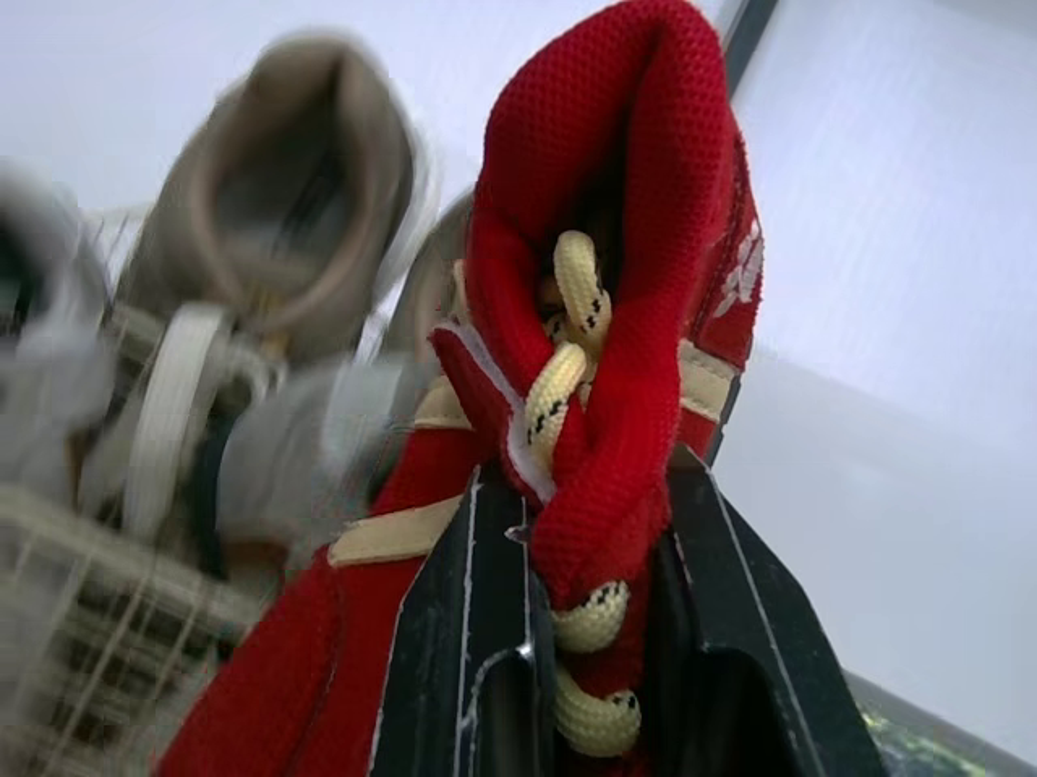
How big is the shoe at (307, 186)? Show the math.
Real size: about 9.6 cm
Opposite edges: (237, 315), (375, 64)
Apparent size = sqrt((375 - 237)^2 + (315 - 64)^2) = 286 px
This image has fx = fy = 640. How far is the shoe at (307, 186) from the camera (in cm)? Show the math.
Distance from the camera = focal length * real size / apparent size = 640 * 9.6 / 286 = 21.5 cm
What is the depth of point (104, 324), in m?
0.192
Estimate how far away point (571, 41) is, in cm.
7.3
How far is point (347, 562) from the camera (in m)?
0.096
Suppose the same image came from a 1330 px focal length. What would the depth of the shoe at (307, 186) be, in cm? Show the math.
Distance from the camera = focal length * real size / apparent size = 1330 * 9.6 / 286 = 44.6 cm
